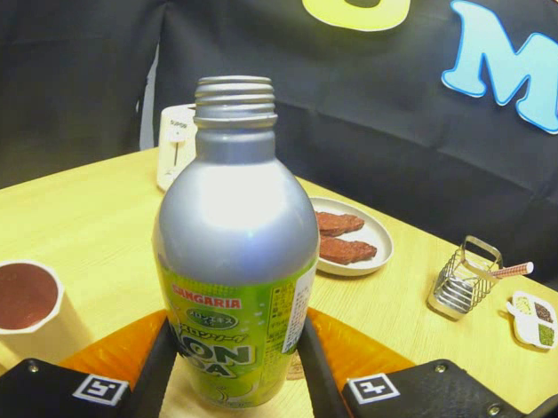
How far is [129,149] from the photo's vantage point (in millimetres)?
989

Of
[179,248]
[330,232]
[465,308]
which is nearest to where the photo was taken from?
[179,248]

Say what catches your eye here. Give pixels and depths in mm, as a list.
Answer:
- green label (230, 343): 98 mm
- light wooden table (88, 224): 388 mm
- white cup (17, 299): 172 mm

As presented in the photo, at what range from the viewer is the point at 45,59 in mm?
528

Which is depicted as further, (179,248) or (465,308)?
(465,308)

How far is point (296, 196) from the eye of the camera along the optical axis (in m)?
0.097

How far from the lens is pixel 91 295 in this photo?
0.271m

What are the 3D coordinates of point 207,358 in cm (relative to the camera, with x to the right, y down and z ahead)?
(-2.8, 7.3, 10.6)

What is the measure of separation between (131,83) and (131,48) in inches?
6.11

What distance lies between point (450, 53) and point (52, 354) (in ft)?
2.762

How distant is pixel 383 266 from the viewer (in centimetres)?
42.1

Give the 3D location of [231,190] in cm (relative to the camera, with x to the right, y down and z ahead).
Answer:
(-1.4, -0.6, 8.6)

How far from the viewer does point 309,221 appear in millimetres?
98

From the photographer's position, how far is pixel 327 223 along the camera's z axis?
469 mm

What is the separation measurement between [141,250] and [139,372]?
12.26 inches

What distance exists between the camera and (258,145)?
8.8 centimetres

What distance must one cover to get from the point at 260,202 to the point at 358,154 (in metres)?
0.636

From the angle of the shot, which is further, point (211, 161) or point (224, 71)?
point (224, 71)
